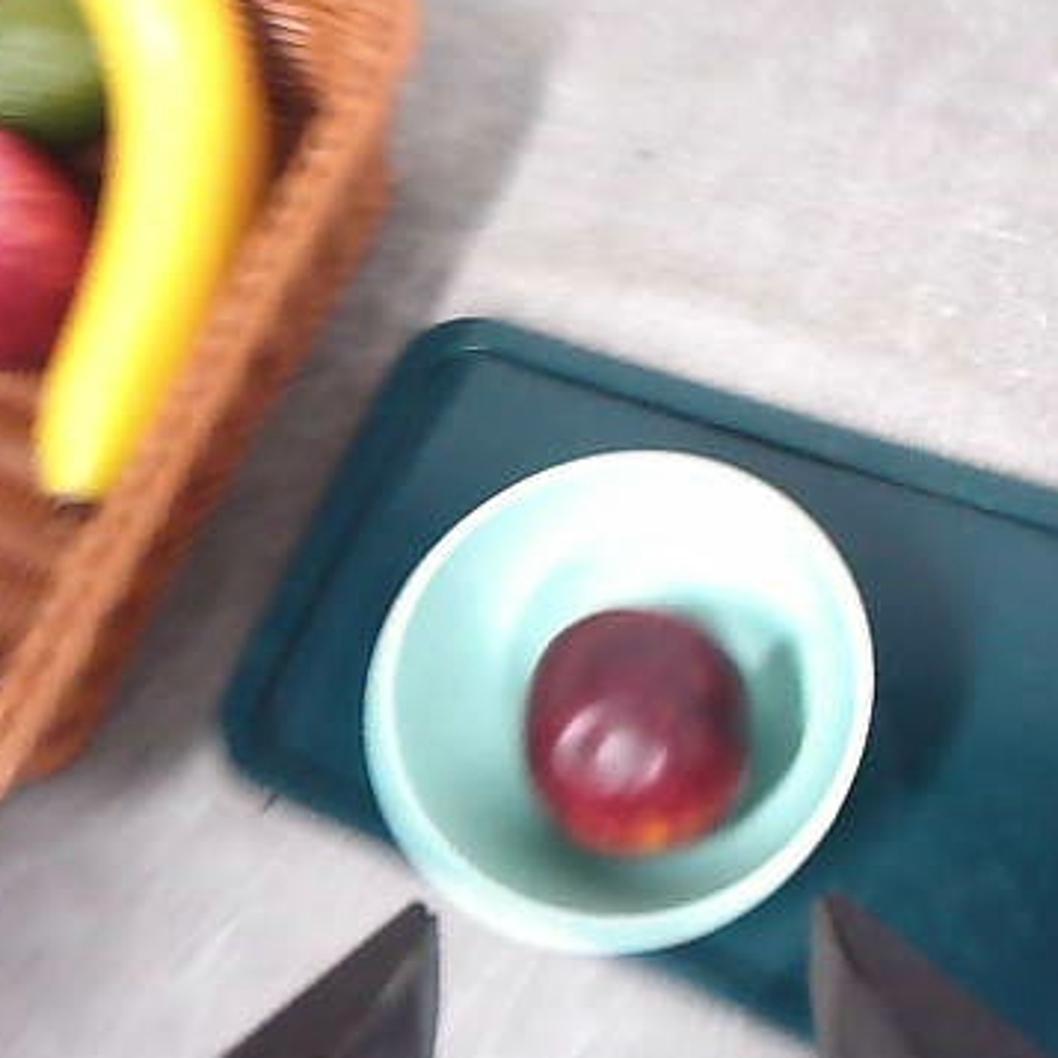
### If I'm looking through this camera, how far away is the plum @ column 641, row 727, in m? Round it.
About 0.31 m.

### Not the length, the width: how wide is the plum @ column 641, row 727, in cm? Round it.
About 5 cm.

